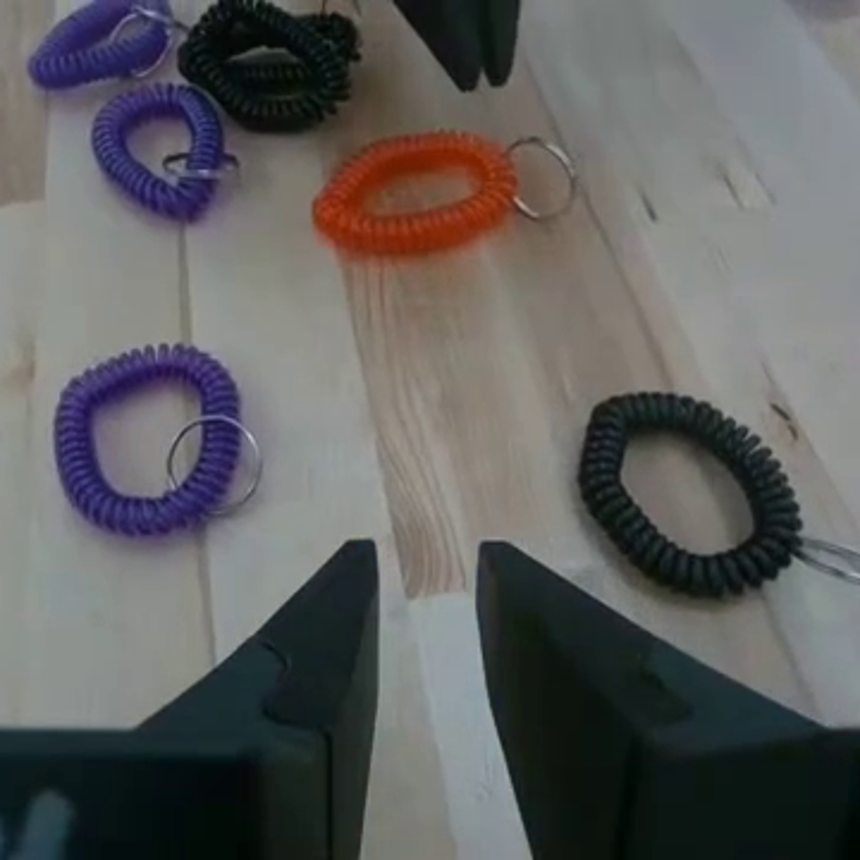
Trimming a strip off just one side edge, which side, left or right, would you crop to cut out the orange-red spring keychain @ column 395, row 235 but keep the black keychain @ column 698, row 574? left
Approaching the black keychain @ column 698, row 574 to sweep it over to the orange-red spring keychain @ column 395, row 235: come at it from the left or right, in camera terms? right
